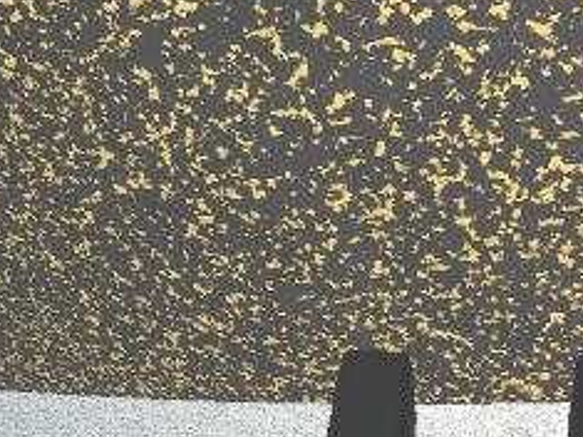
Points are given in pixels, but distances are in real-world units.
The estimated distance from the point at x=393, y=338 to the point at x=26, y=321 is 389 mm.
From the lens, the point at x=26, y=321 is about 764 mm away.
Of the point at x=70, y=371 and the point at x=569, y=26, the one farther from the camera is the point at x=70, y=371.
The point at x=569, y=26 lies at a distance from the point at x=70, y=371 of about 643 mm.
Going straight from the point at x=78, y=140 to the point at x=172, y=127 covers 83 mm.
